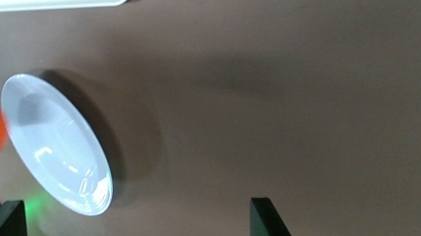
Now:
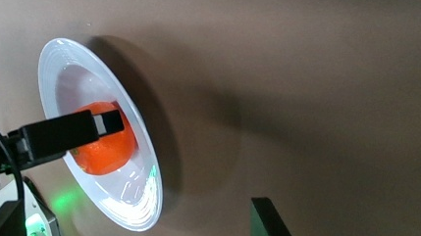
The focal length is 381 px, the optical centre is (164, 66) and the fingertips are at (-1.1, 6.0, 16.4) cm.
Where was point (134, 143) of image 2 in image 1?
[87, 147]
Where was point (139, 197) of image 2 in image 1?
[95, 188]
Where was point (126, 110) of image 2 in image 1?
[76, 121]
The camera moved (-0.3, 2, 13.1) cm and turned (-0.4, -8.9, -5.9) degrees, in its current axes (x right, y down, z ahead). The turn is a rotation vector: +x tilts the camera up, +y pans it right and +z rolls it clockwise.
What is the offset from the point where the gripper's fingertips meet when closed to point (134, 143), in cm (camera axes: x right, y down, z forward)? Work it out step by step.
In image 1: (87, 147)
Lens distortion: small
Corrected for the turn = (87, 147) rotated by (0.4, 8.9, 5.9) degrees = (140, 137)
Disparity in x = 140 - 134 = 6 px, too small to triangulate
Estimated depth ~ 38.0 cm
Right of the camera = (x - centre x) * depth / focal length = (134 - 164) * 38.0 / 381 = -3.0 cm
Down from the camera = (y - centre y) * depth / focal length = (143 - 66) * 38.0 / 381 = 7.7 cm
Offset = (right, down, depth) - fingertips = (-3.0, 7.7, 38.0) - (-1.1, 6.0, 16.4) = (-1.9, 1.7, 21.6) cm
Would closing now pinch that exact spot? no
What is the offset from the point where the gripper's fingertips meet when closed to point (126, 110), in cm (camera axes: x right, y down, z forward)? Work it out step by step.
In image 1: (76, 121)
Lens distortion: small
Corrected for the turn = (76, 121) rotated by (0.4, 8.9, 5.9) degrees = (132, 111)
Disparity in x = 132 - 126 = 6 px, too small to triangulate
Estimated depth ~ 33.3 cm
Right of the camera = (x - centre x) * depth / focal length = (126 - 164) * 33.3 / 381 = -3.3 cm
Down from the camera = (y - centre y) * depth / focal length = (110 - 66) * 33.3 / 381 = 3.8 cm
Offset = (right, down, depth) - fingertips = (-3.3, 3.8, 33.3) - (-1.1, 6.0, 16.4) = (-2.2, -2.2, 16.9) cm
Would closing now pinch that exact spot? no
